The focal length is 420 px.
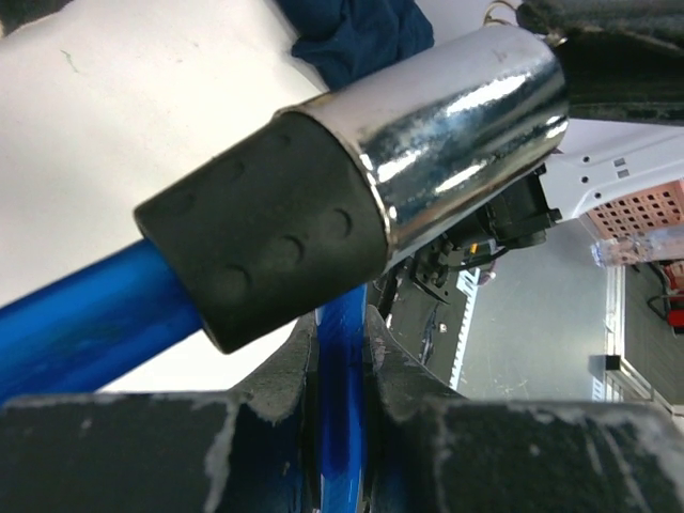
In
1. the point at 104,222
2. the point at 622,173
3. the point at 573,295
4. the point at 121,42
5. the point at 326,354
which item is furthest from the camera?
the point at 573,295

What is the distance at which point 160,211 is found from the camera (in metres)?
0.067

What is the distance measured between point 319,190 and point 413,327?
0.416 m

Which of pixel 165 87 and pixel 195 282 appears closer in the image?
pixel 195 282

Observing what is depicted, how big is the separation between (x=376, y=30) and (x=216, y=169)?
45.5 cm

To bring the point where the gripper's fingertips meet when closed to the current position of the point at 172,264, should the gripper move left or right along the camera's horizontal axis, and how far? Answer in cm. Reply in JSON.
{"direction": "left", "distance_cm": 2.5}

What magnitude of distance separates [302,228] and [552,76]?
0.160 ft

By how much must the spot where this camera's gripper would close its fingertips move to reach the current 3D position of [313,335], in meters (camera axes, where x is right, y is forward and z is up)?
(-0.007, -0.041, -0.001)

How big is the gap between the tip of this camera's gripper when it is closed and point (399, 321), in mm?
316

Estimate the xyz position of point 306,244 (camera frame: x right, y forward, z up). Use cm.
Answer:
(-0.7, 6.7, 0.2)

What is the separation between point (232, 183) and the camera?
0.221 ft

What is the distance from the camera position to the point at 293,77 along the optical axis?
0.432 meters

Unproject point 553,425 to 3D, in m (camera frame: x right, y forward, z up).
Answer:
(0.016, 0.032, -0.013)

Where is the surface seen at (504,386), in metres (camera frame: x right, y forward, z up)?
(0.207, 0.550, -0.173)

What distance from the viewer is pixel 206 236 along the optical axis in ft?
0.213

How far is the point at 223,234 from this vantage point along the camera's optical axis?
65mm

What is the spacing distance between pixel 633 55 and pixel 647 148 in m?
0.356

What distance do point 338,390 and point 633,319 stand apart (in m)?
3.656

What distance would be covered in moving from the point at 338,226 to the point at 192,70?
0.360 metres

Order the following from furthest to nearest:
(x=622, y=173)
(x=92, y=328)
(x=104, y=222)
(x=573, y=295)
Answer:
(x=573, y=295) → (x=622, y=173) → (x=104, y=222) → (x=92, y=328)

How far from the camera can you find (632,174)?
356 mm

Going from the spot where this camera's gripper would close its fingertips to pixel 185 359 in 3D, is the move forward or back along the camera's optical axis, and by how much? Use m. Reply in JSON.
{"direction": "forward", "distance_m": 0.162}

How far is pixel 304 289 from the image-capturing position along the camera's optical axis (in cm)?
7.0

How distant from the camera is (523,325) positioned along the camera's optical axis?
610 mm

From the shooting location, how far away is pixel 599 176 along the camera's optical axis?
0.372 meters

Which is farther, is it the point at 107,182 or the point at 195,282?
the point at 107,182

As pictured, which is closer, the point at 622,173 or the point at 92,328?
the point at 92,328
